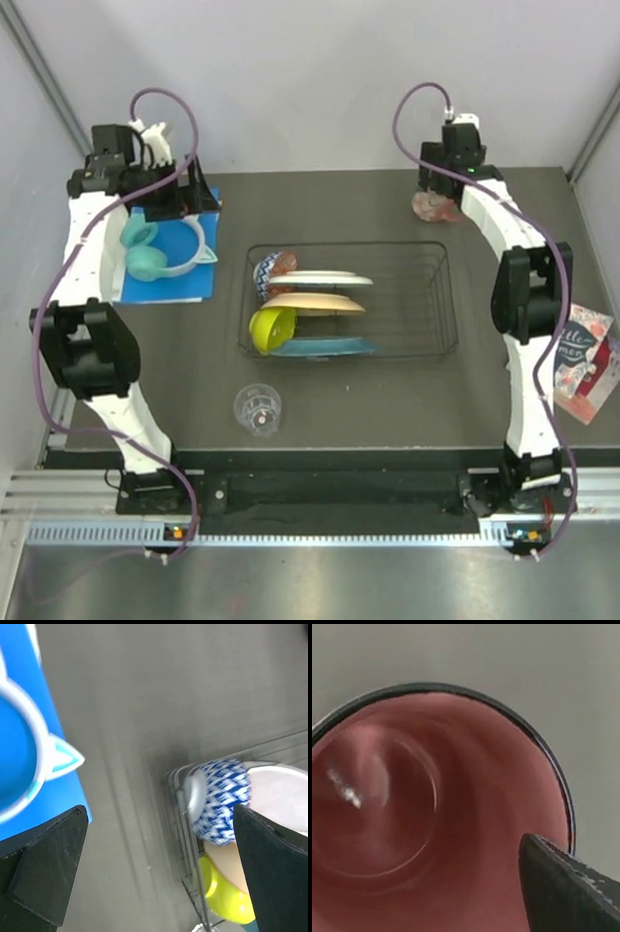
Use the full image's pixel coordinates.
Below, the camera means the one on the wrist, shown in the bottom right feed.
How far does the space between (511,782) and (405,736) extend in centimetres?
6.6

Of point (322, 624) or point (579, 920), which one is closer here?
point (579, 920)

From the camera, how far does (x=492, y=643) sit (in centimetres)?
26.0

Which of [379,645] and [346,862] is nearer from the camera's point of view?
[346,862]

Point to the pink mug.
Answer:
(419, 837)

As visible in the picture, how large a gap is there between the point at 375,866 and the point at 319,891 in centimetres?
3.3

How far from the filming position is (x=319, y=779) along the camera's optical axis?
0.220 m

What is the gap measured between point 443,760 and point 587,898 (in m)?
0.124

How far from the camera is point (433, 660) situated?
0.836ft

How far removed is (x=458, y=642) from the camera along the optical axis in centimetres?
25.7

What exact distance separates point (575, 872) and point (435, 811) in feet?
0.396

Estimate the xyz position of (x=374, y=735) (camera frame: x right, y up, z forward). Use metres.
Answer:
(-0.042, 0.020, 0.223)

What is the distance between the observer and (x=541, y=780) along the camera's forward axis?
16.5cm

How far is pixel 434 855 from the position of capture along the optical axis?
220 millimetres

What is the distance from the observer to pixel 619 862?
0.261 m

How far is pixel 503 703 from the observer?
0.258 m

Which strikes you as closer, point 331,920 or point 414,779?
point 331,920

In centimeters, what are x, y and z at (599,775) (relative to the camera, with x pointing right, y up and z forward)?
(6.8, 0.1, 26.3)
